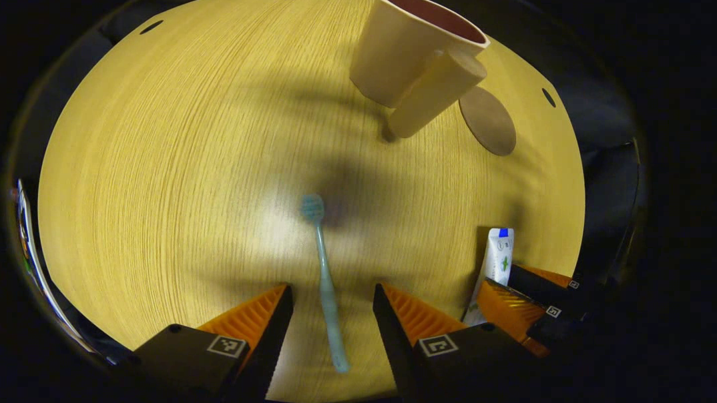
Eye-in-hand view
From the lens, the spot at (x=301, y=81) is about 129 mm away.
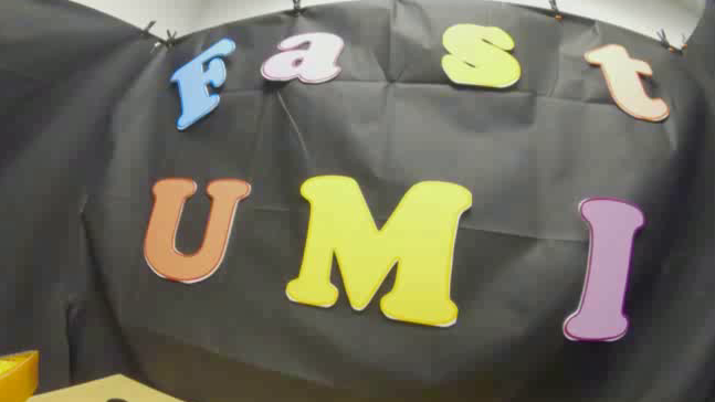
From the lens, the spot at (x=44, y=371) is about 600 mm away.
